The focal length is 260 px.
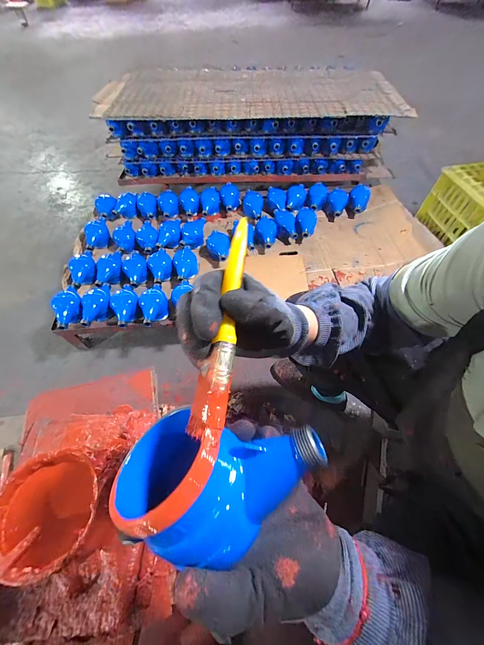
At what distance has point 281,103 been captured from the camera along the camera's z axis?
1.209 meters

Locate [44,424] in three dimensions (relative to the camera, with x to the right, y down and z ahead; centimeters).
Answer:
(-38.7, 20.1, 51.6)

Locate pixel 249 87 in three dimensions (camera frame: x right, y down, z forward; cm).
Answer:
(3.9, -119.4, 133.3)

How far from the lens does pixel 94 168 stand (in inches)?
69.69

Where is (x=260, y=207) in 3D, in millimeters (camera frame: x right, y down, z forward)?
(81, -513, 1169)

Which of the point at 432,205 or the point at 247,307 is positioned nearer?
the point at 247,307

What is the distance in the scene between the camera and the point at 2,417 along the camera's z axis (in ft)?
2.924

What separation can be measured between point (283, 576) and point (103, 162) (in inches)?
89.13

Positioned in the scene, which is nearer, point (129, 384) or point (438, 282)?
point (438, 282)

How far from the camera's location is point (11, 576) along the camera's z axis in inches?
12.48

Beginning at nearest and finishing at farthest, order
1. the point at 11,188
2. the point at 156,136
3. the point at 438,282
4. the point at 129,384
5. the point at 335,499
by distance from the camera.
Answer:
the point at 438,282 → the point at 129,384 → the point at 335,499 → the point at 156,136 → the point at 11,188

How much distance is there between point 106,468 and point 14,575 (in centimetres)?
13.8

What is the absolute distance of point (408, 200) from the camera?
1.520 m

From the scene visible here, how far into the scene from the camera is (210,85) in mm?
1384

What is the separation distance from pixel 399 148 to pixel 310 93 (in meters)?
0.568

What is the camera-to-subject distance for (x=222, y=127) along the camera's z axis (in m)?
1.230

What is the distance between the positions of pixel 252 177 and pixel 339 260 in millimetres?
790

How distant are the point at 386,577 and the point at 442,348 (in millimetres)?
231

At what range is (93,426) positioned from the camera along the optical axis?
19.76 inches

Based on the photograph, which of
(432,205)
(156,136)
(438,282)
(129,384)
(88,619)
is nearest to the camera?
(438,282)

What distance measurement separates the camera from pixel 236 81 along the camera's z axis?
4.583 feet

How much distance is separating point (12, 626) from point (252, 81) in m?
1.994

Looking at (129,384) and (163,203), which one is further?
(163,203)
